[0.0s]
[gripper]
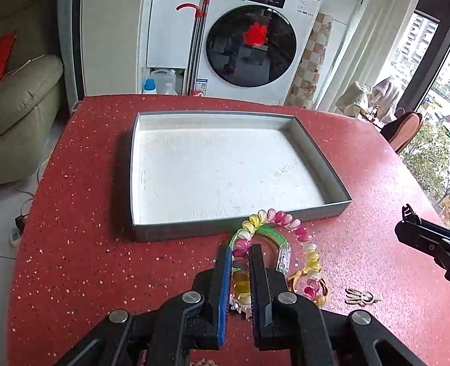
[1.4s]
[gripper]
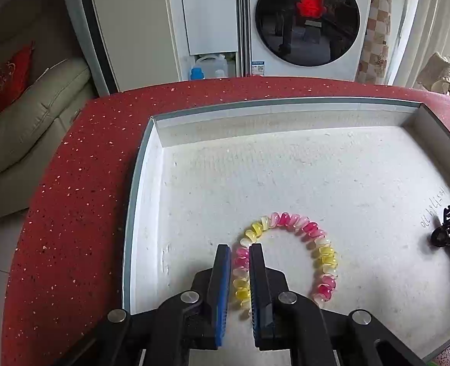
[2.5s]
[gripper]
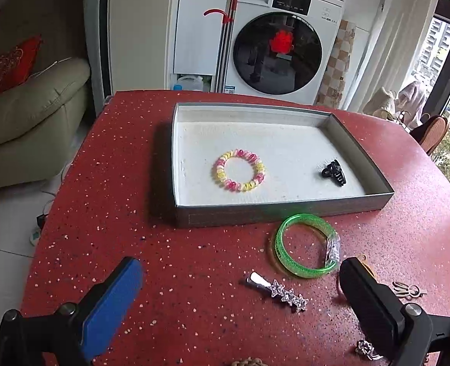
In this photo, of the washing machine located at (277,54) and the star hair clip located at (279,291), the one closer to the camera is the star hair clip.
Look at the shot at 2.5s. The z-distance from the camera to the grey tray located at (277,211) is 24.7 cm.
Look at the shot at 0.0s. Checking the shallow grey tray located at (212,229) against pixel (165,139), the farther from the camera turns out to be pixel (165,139).
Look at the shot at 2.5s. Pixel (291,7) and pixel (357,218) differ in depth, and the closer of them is pixel (357,218).
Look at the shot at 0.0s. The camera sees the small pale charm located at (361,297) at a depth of 24.0 cm.
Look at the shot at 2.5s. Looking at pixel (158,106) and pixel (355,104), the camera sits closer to pixel (158,106).
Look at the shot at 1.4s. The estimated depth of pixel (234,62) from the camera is 107.6 cm.
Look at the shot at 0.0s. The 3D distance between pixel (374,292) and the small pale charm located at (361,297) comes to 3.1 cm.
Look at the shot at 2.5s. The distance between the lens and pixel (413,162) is 41.2 cm.
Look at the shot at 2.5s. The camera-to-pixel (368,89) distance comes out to 111.5 cm.
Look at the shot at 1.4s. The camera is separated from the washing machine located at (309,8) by 78.6 cm.
